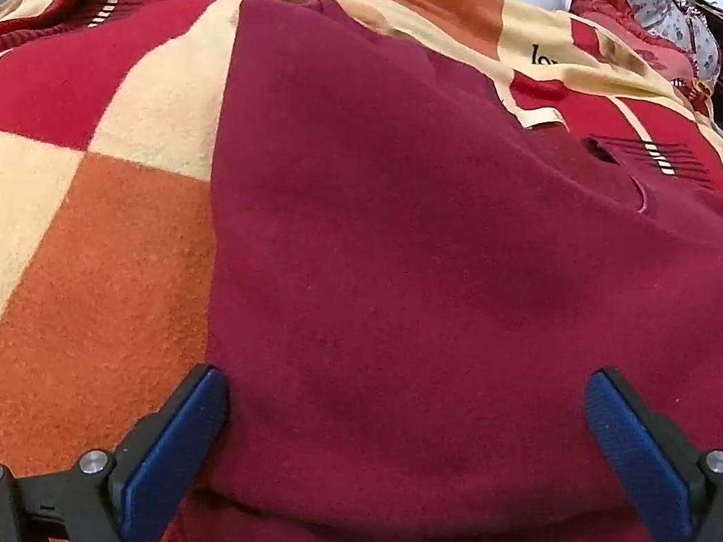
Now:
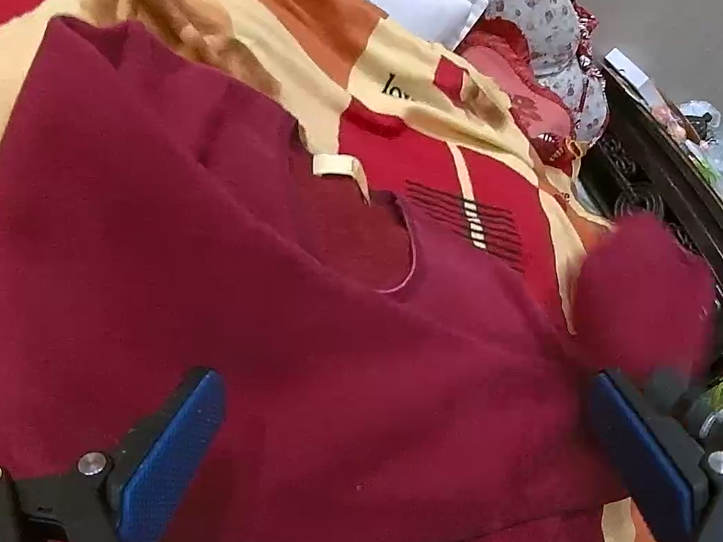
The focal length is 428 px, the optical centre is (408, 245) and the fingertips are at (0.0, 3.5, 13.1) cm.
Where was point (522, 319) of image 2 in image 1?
out of view
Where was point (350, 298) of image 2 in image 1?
[617, 217]
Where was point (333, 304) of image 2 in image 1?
[603, 226]
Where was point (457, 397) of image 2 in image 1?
out of view
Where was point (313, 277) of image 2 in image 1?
[581, 201]
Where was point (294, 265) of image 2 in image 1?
[560, 193]
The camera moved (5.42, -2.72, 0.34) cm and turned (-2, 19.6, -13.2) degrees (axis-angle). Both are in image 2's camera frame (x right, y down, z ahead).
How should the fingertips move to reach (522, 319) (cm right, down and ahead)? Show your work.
Same point in image 1: out of view, so can't triangulate
Estimated depth ≈ 27.8 cm
Right of the camera ≈ 7.7 cm
Down from the camera ≈ 5.0 cm
Offset = (right, down, depth) − fingertips = (7.7, 5.0, 27.8) − (0.0, 3.5, 13.1) = (7.7, 1.5, 14.7) cm
Would closing now pinch that exact spot? no
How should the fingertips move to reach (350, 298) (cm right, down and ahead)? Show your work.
Same point in image 1: (617, 217)
Lens distortion: too large to triangulate
Estimated depth ≈ 18.0 cm
Right of the camera = (x − centre x) × depth ÷ focal length = (350 − 408) × 18.0 ÷ 428 = -2.4 cm
Down from the camera = (y − centre y) × depth ÷ focal length = (298 − 245) × 18.0 ÷ 428 = 2.2 cm
Offset = (right, down, depth) − fingertips = (-2.4, 2.2, 18.0) − (0.0, 3.5, 13.1) = (-2.4, -1.3, 4.9) cm
Would closing now pinch that exact spot? no
